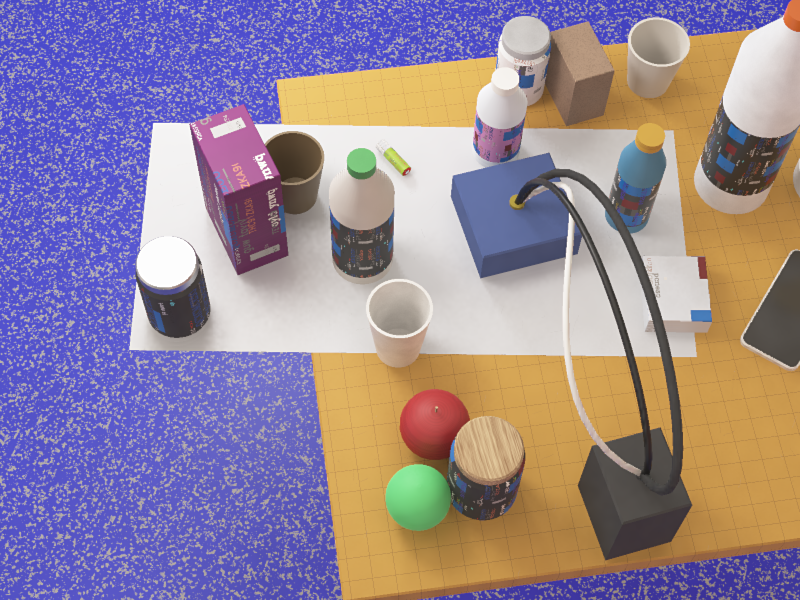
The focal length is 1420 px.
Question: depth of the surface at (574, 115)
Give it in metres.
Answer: 1.68 m

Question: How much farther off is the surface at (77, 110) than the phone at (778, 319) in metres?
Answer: 0.98 m

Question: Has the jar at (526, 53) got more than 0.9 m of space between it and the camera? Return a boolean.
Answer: true

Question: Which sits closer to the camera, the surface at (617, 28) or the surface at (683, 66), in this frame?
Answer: the surface at (683, 66)

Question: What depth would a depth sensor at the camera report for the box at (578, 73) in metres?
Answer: 1.62 m

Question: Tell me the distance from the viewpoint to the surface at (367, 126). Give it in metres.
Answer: 1.69 m

